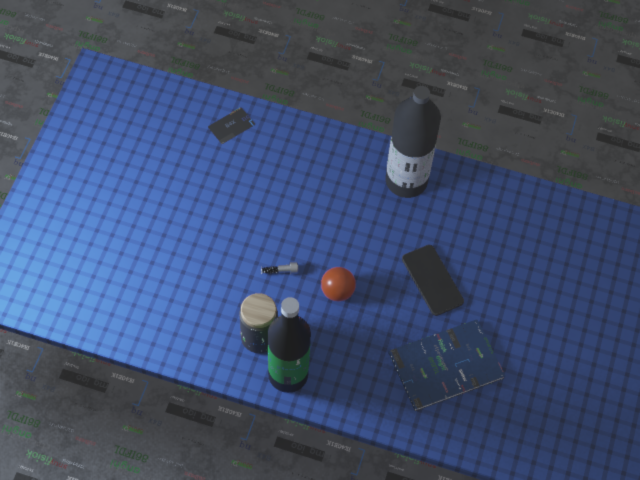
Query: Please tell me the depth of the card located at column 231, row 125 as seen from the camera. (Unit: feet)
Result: 9.0 ft
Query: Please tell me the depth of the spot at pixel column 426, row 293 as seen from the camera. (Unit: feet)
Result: 8.4 ft
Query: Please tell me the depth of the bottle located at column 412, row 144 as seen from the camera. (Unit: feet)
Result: 8.2 ft
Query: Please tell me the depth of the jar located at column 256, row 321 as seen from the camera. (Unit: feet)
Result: 7.9 ft
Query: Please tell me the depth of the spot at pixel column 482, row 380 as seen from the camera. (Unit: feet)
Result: 8.1 ft
